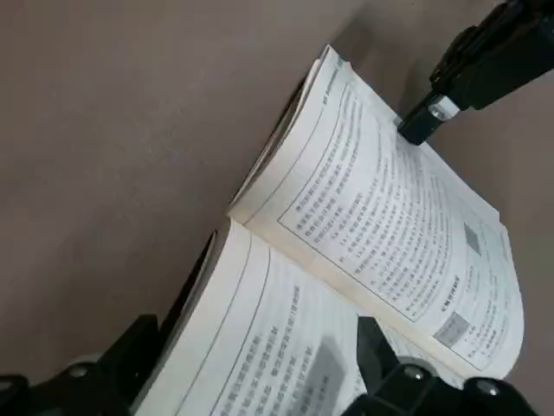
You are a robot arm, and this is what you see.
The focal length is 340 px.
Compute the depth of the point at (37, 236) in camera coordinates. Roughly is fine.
139 mm
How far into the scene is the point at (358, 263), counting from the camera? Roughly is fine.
199 mm
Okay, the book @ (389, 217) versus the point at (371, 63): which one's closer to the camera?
the book @ (389, 217)
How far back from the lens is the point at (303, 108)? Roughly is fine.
191 mm
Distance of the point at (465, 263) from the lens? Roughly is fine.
237 mm
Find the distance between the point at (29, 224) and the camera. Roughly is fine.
139 mm
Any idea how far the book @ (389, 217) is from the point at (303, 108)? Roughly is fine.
84 mm
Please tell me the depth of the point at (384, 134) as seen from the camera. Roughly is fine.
244 mm
